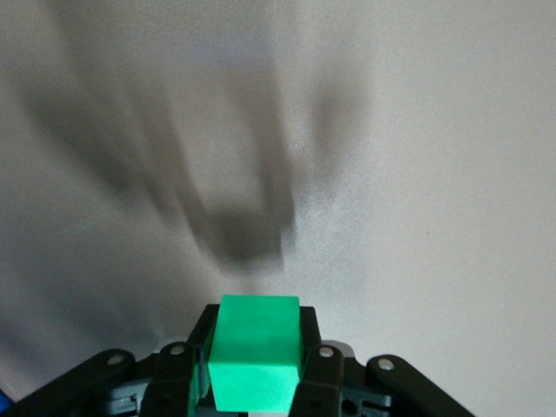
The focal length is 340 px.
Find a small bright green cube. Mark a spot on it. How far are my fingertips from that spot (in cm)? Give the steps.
Where the fingertips would meet: pixel (259, 339), depth: about 16.4 cm
Small bright green cube: pixel (255, 352), depth: about 12.7 cm
Forward = object depth - fingertip depth = 12.7 - 16.4 = -3.7 cm
Right of the fingertips: about 0.1 cm
Down from the fingertips: about -0.9 cm
Total distance = sqrt(forward^2 + right^2 + down^2) = sqrt((-3.7)^2 + 0.1^2 + (-0.9)^2) = 3.8 cm
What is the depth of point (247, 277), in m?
0.199
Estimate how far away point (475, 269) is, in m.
0.199
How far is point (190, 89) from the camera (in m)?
0.141
